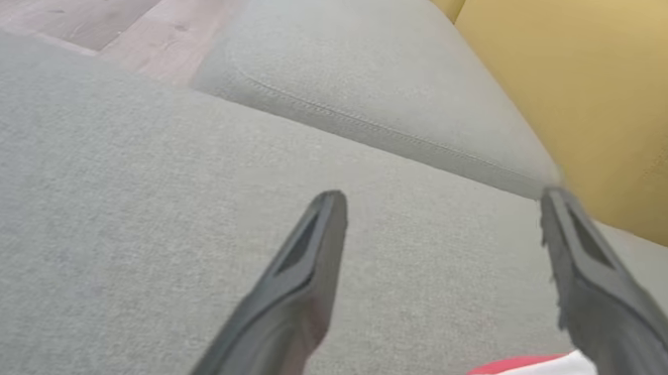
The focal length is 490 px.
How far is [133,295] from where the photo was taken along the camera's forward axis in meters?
0.256

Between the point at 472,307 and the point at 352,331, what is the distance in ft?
0.295

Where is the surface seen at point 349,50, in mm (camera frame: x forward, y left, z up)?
(734, -24, 203)

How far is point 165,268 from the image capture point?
0.273m

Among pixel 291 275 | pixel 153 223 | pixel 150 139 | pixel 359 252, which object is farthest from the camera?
pixel 150 139

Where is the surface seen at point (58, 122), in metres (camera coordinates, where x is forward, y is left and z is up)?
(0.350, 0.172, 0.042)

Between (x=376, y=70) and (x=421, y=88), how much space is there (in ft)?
0.237

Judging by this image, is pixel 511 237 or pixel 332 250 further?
pixel 511 237

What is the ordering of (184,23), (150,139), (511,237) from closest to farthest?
(150,139), (511,237), (184,23)

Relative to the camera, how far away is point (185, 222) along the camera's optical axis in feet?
1.000

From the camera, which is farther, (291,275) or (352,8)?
(352,8)

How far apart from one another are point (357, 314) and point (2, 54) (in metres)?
0.333

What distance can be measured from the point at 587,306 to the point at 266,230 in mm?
259

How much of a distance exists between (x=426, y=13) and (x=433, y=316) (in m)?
1.147

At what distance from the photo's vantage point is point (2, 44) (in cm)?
42.8

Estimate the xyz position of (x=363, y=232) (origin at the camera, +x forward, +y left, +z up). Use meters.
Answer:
(0.347, -0.021, -0.031)

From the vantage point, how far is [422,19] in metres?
1.181

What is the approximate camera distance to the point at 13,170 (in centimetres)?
29.9

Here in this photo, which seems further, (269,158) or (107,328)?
(269,158)

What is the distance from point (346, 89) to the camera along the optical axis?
65.1 cm

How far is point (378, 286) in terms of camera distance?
30.7 cm

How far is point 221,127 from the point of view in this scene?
0.414 meters

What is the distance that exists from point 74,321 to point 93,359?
0.021m
